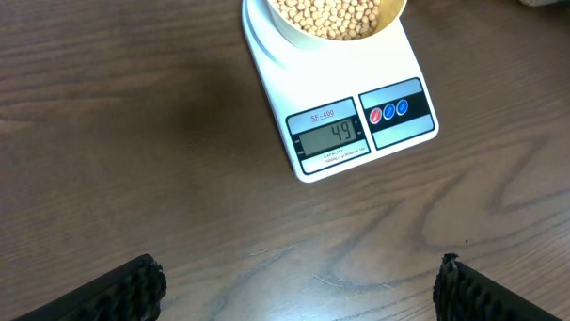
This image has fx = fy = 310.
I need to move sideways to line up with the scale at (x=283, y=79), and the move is 0.018m to the left.
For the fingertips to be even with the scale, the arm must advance 0.210m.
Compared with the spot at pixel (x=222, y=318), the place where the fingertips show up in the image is higher.
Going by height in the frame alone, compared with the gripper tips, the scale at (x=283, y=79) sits higher.
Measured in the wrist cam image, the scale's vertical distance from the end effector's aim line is 0.025m up.
